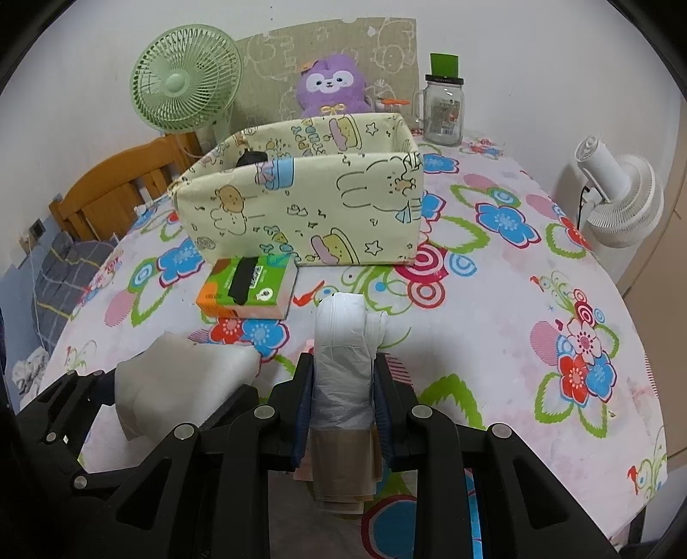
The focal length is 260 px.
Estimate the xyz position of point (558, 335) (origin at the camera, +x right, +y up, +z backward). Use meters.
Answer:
(0.168, -0.031, -0.153)

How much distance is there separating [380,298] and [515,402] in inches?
4.87

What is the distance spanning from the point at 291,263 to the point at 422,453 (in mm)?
171

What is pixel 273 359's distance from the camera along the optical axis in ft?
0.571

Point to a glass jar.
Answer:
[443,110]

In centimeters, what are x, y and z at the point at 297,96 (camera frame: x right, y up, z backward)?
(-8.9, 39.7, -41.9)

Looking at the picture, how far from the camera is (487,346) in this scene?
6.29 inches

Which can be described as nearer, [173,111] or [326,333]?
[326,333]

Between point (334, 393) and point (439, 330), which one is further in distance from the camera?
point (439, 330)

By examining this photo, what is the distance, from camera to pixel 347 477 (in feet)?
0.305

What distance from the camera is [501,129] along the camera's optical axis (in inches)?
18.29

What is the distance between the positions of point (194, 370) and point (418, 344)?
138mm

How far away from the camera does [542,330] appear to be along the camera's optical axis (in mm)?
159

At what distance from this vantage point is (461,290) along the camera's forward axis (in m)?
0.193

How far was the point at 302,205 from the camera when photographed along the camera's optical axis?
0.174 metres

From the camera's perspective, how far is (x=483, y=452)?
0.061 metres

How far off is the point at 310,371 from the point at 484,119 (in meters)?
0.669

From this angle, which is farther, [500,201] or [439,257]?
[500,201]
